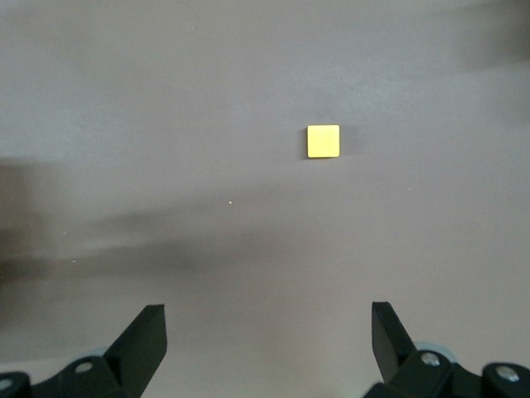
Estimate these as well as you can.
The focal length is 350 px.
Up or down, going by the wrist camera, to point the end effector at the yellow cube?
=> up
which way to nudge the arm for the yellow cube, left or right
=> right
How far forward until the jaws are level with the yellow cube (centimeters)?
=> 40.4 cm
